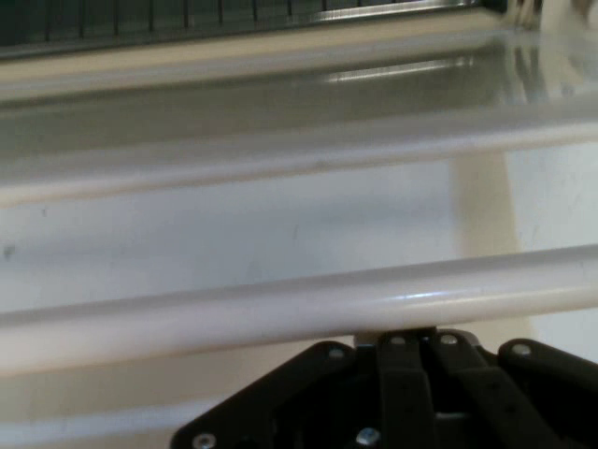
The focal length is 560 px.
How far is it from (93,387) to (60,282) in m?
0.071

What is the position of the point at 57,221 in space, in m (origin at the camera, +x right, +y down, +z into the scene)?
(-0.157, -0.002, 0.370)

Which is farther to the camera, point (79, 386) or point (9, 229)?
point (9, 229)

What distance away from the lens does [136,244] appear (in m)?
0.360

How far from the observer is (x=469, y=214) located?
356mm

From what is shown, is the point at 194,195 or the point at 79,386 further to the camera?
the point at 194,195

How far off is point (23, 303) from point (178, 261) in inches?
3.76

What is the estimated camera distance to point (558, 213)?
1.152 ft

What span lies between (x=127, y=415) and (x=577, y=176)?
12.07 inches

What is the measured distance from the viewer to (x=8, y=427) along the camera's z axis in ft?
1.034

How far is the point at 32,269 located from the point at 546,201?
0.323m

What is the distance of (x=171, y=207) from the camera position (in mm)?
371

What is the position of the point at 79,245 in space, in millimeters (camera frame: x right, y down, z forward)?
(-140, 14, 362)

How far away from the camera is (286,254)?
0.350 m

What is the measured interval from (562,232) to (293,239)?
0.163m

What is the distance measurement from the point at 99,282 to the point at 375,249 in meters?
0.171

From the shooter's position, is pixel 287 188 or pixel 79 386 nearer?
pixel 79 386

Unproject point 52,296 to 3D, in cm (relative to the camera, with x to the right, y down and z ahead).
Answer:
(-15.0, 4.5, 34.7)

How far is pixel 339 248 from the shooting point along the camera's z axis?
0.350 m

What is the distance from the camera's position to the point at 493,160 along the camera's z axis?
36.8cm

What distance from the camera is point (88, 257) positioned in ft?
1.174
